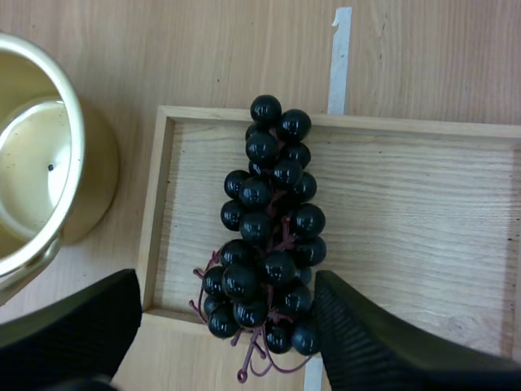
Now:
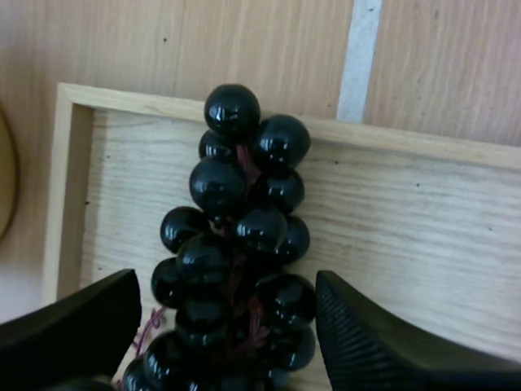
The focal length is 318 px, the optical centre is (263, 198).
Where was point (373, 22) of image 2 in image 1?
[344, 63]
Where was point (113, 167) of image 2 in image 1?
[186, 157]
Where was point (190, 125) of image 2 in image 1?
[237, 127]
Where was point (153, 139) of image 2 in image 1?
[213, 138]
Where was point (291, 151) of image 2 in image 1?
[300, 128]
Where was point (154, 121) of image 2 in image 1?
[214, 127]
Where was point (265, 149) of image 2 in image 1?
[286, 128]
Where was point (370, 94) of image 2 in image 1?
[346, 103]
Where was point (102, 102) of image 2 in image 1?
[185, 114]
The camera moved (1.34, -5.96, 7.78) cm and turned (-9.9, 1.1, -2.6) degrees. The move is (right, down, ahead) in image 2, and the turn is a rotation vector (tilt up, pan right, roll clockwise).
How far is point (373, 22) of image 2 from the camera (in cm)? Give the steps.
Match in image 1: (344, 63)
Lens distortion: small
Without the rotation = (344, 63) rotated by (9.9, -1.1, 2.6) degrees = (353, -3)
Shift in y = -3 - 22 = -25 px
Pixels from centre = -3 - 198 = -201 px
Depth = (focal length * move down - pixels from centre * move ahead) / shift = (318 * (-5.96) - (-201) * 7.78) / (-25) = (-1895.28 - (-1563.78)) / (-25) = -331.5 / (-25) = 13.3 cm
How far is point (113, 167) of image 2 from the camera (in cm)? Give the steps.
Match in image 1: (186, 157)
Lens distortion: small
Without the rotation = (186, 157) rotated by (9.9, -1.1, 2.6) degrees = (180, 95)
Shift in y = 95 - 167 = -72 px
Pixels from centre = 95 - 198 = -103 px
Depth = (focal length * move down - pixels from centre * move ahead) / shift = (318 * (-5.96) - (-103) * 7.78) / (-72) = (-1895.28 - (-801.34)) / (-72) = -1093.94 / (-72) = 15.2 cm
